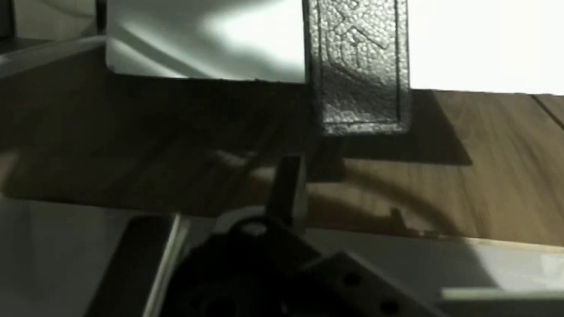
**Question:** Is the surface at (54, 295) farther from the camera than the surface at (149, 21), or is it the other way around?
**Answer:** The surface at (54, 295)

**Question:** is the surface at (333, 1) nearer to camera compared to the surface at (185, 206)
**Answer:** Yes

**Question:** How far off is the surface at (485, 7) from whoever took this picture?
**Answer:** Approximately 27.8 cm

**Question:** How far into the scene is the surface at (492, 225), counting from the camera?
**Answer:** Approximately 49.6 cm

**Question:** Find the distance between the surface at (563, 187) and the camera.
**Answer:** Approximately 57.4 cm

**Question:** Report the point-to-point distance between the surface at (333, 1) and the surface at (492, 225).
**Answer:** Approximately 31.3 cm

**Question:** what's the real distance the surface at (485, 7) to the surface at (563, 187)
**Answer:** Approximately 37.5 cm

